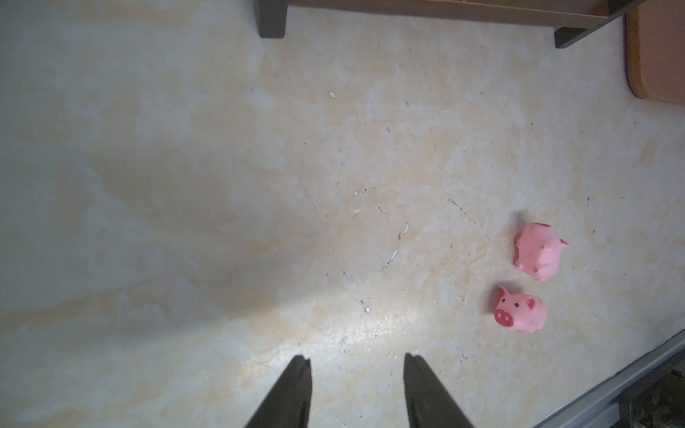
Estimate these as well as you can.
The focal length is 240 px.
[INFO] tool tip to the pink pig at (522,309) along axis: 8.0cm.
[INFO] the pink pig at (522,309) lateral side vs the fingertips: Right.
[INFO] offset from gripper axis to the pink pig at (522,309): 13.9cm to the right, then 5.6cm down.
